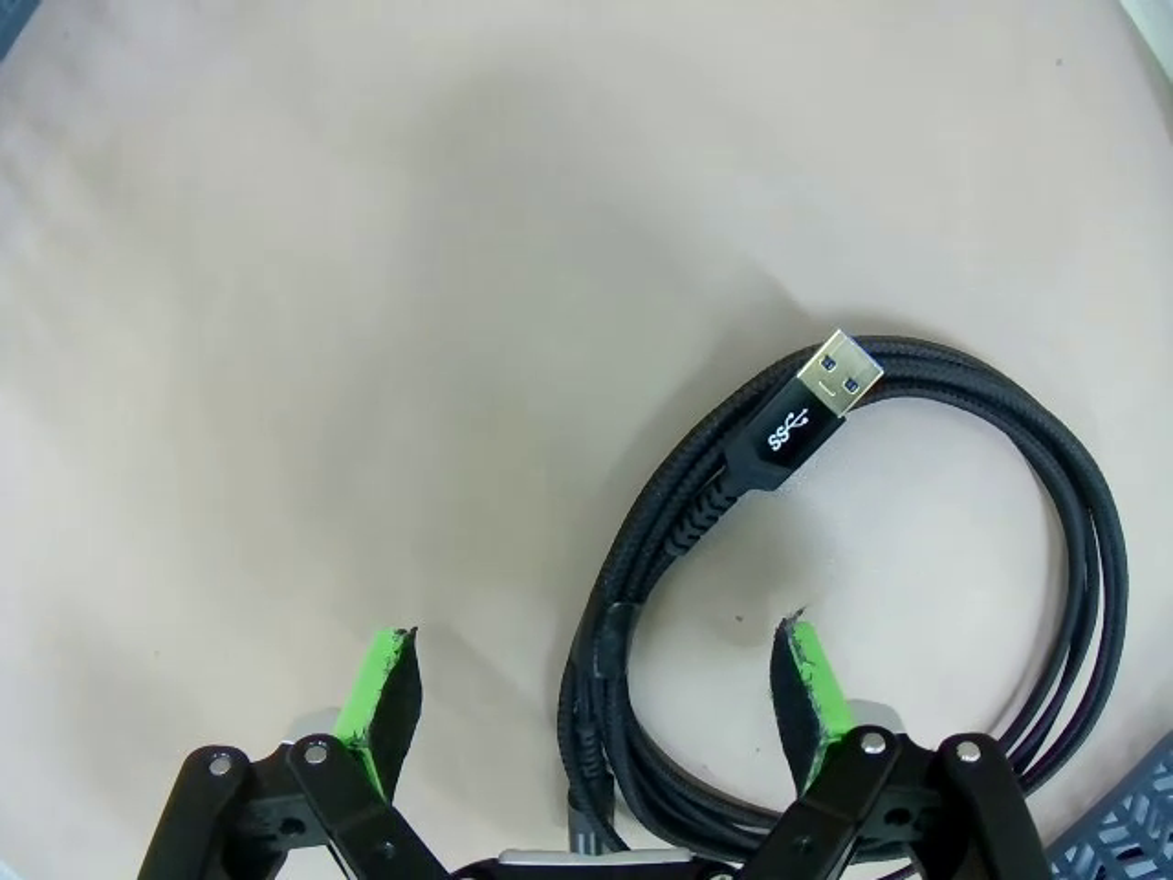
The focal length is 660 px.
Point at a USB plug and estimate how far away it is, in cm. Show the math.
Pixel: (809, 407)
Endpoints: (730, 485), (864, 351)
Apparent size = √((864 − 730)² + (485 − 351)²) = 190 px
Real size ≈ 3.6 cm
Distance from the camera = focal length × real size / apparent size = 660 × 3.6 / 190 = 12.5 cm
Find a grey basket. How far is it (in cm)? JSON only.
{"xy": [1085, 847], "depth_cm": 18.1}
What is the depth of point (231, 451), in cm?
14.6
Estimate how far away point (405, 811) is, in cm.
17.6
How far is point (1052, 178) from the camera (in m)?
0.131
